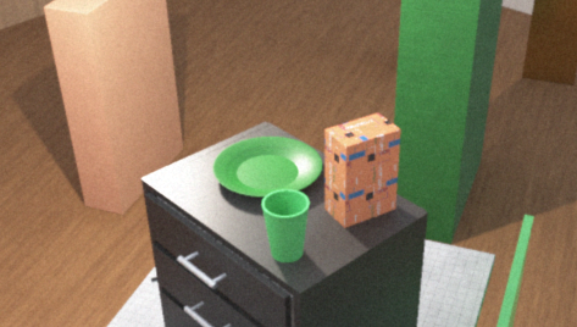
The plate at pixel (267,165) — depth (m)? Leave out the unit.
Answer: 1.55
The spot at (428,70) — depth (m)? Leave out the unit.
Answer: 2.67
The cup at pixel (286,227) — depth (m)? Leave out the unit.
Answer: 1.26
The box at pixel (361,168) — depth (m)? Leave out the unit.
Answer: 1.34
The spot at (364,173) — depth (m)? Leave out the unit.
Answer: 1.34
The spot at (378,238) — depth (m)? Leave out the unit.
Answer: 1.36
Give me the range from the camera to the spot at (487,312). [m] Leave out the unit.
Answer: 2.70
